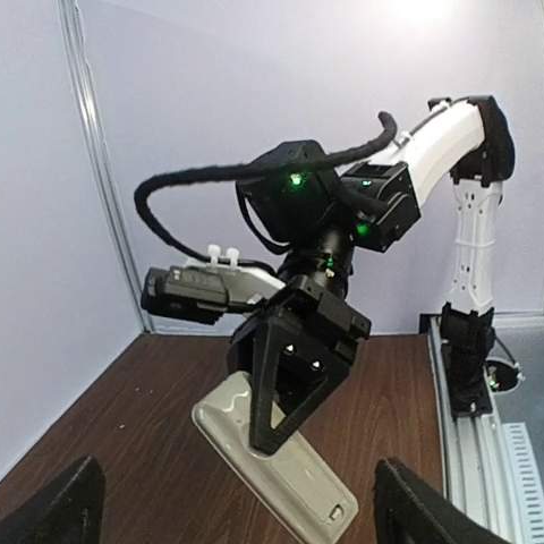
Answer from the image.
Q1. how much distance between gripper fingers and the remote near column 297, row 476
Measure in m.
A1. Close to 0.139 m.

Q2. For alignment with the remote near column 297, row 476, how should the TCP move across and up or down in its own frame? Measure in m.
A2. Shift 0.037 m right and 0.107 m down.

